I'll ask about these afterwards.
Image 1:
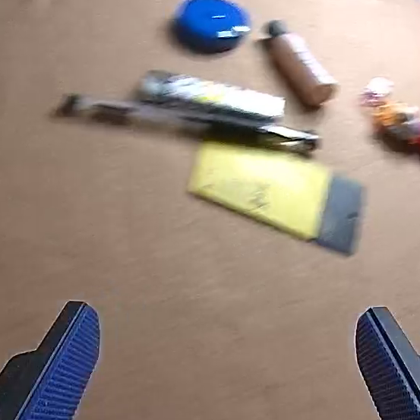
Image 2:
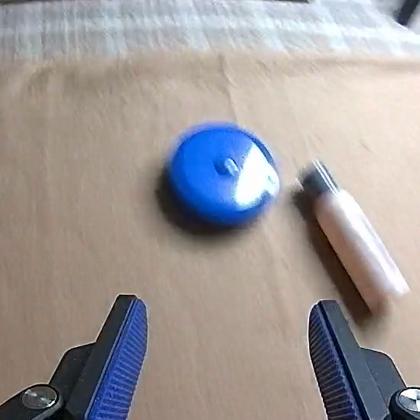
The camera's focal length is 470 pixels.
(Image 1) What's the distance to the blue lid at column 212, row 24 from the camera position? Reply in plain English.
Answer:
Maybe 30.5 cm.
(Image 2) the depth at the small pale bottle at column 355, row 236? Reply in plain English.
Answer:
The small pale bottle at column 355, row 236 sits about 20.0 cm away.
